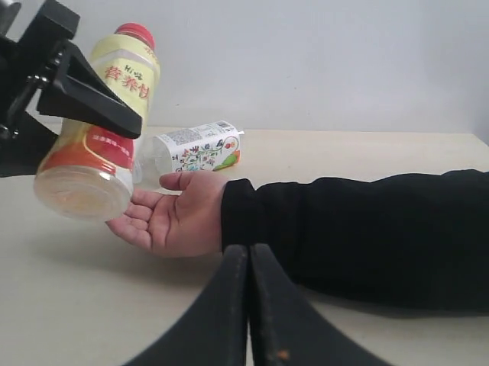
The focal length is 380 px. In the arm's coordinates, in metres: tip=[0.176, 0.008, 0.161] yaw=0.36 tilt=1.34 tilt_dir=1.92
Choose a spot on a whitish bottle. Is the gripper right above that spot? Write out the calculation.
Whitish bottle: at (194, 147)
Where the gripper would land: below the image
Gap right in the image ≈ -0.057 m
Gap up in the image ≈ 0.346 m
Image right, in the arm's axes = (cos(yaw), sin(yaw)) = (cos(0.36), sin(0.36)) = (0.936, 0.352)
Image up, in the arm's axes = (-sin(yaw), cos(yaw)) = (-0.352, 0.936)
Move = gap right × image right + gap up × image up = -0.057 × (0.936, 0.352) + 0.346 × (-0.352, 0.936) = (-0.175, 0.304) m
Target = tip + move = (0.176, 0.008) + (-0.175, 0.304) = (0.001, 0.312) m
Distance to move = √((-0.175)² + 0.304²) = 0.351 m
Lined up (within 0.02 m)? 0.351 ≥ 0.02, so no
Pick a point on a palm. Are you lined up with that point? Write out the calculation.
Palm: at (171, 218)
Where the gripper would land: below the image
Gap right in the image ≈ -0.061 m
Gap up in the image ≈ 0.182 m
Image right, in the arm's axes = (cos(yaw), sin(yaw)) = (cos(0.36), sin(0.36)) = (0.936, 0.352)
Image up, in the arm's axes = (-sin(yaw), cos(yaw)) = (-0.352, 0.936)
Move = gap right × image right + gap up × image up = -0.061 × (0.936, 0.352) + 0.182 × (-0.352, 0.936) = (-0.121, 0.149) m
Target = tip + move = (0.176, 0.008) + (-0.121, 0.149) = (0.055, 0.157) m
Distance to move = √((-0.121)² + 0.149²) = 0.192 m
Lined up (within 0.02 m)? 0.192 ≥ 0.02, so no
